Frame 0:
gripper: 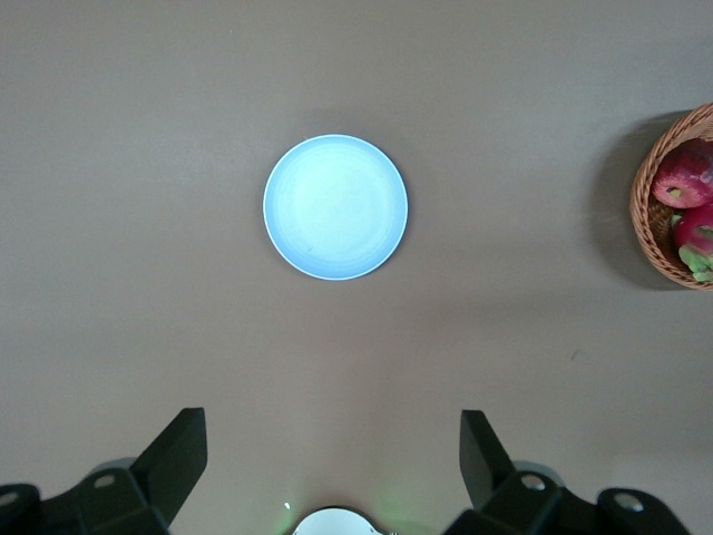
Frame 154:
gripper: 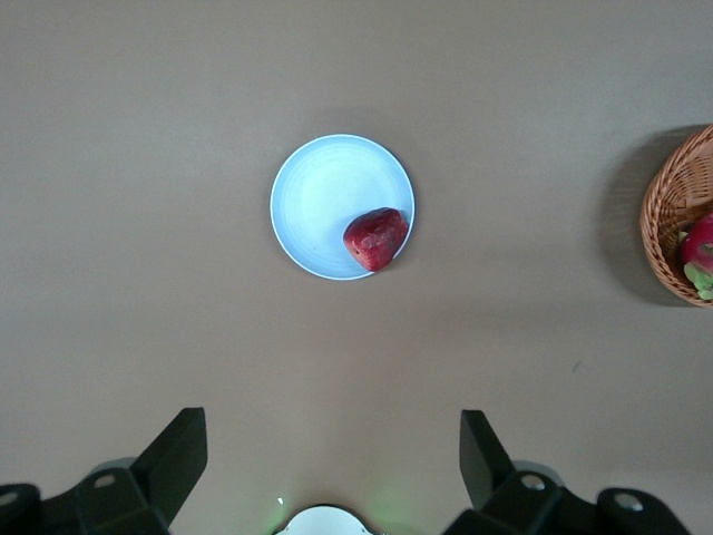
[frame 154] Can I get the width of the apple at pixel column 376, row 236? 8.7 cm
